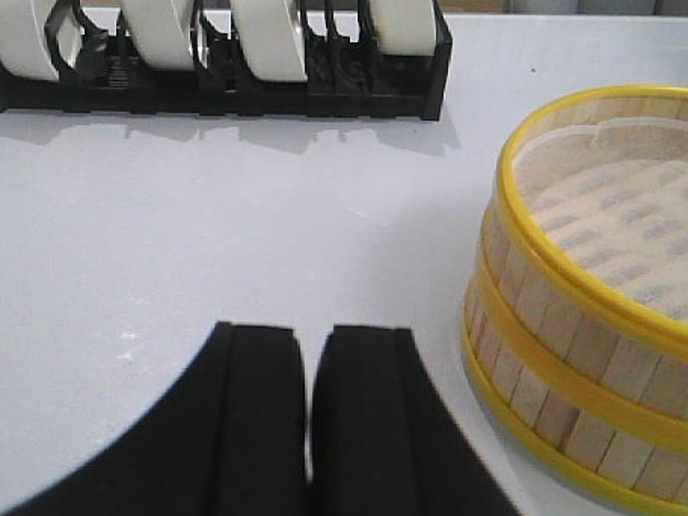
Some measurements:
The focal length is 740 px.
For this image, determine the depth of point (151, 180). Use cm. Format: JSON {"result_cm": 57.2}
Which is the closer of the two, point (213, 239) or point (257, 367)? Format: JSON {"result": "point (257, 367)"}
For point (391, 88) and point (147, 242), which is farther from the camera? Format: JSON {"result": "point (391, 88)"}
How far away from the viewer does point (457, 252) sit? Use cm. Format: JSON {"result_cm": 53.7}
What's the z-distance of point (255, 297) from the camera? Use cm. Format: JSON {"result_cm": 48.6}
